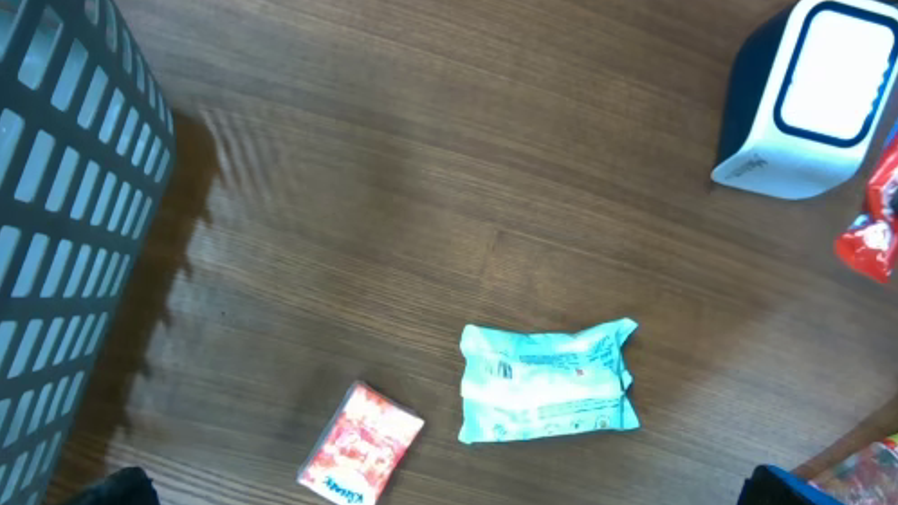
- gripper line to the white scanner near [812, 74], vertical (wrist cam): 33 millimetres up
